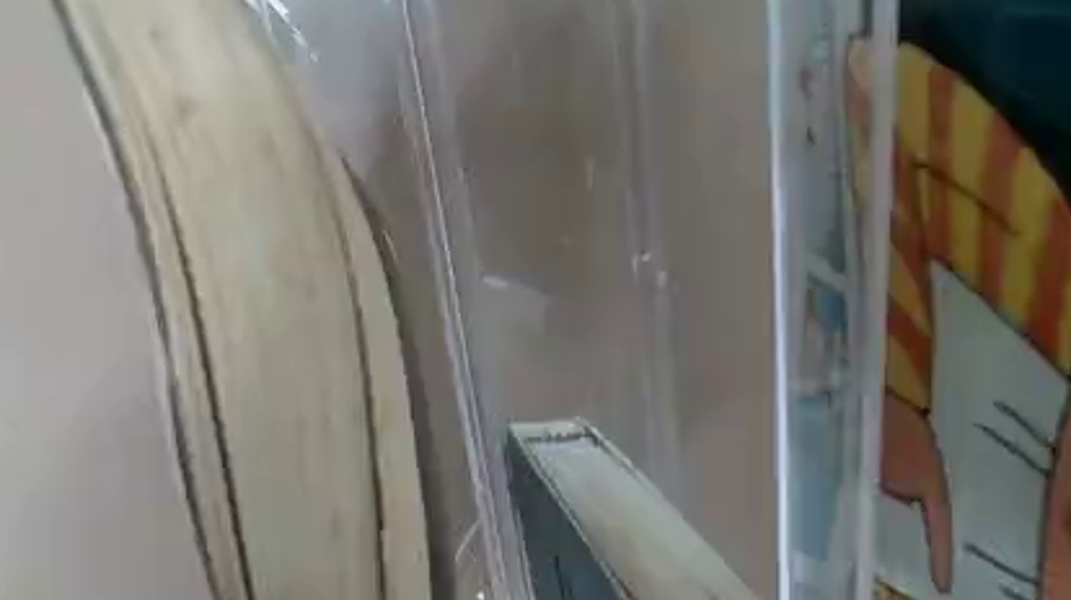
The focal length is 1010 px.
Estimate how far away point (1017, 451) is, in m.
0.112
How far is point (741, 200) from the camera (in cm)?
31.1
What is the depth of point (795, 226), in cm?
14.8
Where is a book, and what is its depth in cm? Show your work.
Pixel: (262, 262)
Endpoints: (173, 449), (407, 391)
Apparent size = √((407 - 173)² + (449 - 391)²) = 241 px
Physical size ≈ 2.3 cm
Distance = focal length · physical size / apparent size = 1010 · 2.3 / 241 = 9.6 cm
